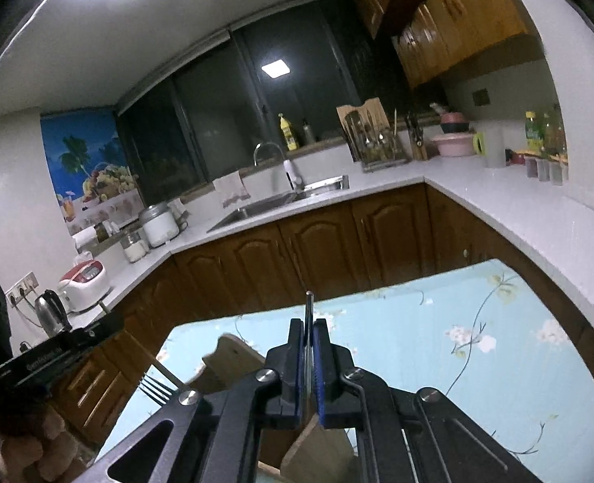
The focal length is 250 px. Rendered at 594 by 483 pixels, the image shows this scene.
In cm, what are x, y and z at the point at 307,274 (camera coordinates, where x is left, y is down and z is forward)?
(-5.5, 16.9, 126.7)

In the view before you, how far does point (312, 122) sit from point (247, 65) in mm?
706

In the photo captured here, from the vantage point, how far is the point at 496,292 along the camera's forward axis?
31.2 cm

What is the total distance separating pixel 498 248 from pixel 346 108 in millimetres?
1206

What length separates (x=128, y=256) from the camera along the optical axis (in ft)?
4.941

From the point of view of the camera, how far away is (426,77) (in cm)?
101.7

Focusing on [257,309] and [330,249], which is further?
[257,309]

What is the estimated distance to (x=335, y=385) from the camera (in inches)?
2.74

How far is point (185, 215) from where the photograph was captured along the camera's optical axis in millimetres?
1887

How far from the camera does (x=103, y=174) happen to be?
1.587m

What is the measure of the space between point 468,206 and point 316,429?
0.676 metres

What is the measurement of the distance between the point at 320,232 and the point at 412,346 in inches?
34.97

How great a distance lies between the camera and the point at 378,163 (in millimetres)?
1351

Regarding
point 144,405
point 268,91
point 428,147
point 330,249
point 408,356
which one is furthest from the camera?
point 268,91

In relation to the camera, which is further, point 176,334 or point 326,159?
point 326,159

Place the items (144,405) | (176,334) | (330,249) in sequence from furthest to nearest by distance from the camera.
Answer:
(330,249)
(176,334)
(144,405)

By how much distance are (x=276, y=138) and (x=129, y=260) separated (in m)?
1.378

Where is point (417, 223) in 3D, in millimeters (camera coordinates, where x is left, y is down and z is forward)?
(-556, -92, 1061)

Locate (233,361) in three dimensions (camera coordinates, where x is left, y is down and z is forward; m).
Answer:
(0.054, 0.099, 0.187)

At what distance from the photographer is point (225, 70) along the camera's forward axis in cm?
157.1

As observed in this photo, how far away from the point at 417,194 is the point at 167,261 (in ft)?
4.522

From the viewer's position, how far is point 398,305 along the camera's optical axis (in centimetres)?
39.1

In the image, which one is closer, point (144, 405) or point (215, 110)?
point (144, 405)
